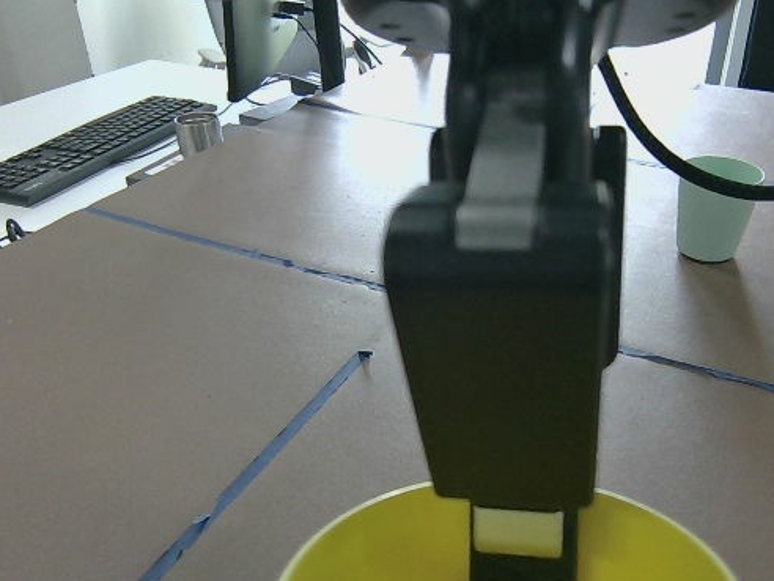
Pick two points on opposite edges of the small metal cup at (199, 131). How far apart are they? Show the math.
Physical size ≈ 5.7 cm
Edge pixels: (176, 136), (221, 127)
Size in pixels = √((221 − 176)² + (136 − 127)²) = 46 px
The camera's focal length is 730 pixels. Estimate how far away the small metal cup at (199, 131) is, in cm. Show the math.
Depth = focal length × physical size ÷ size in pixels = 730 × 5.7 ÷ 46 = 90.5 cm
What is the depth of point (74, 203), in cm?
99.2
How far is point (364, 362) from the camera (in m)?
0.557
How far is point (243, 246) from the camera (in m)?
0.710
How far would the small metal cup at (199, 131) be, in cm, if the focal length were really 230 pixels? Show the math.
Depth = focal length × physical size ÷ size in pixels = 230 × 5.7 ÷ 46 = 28.5 cm
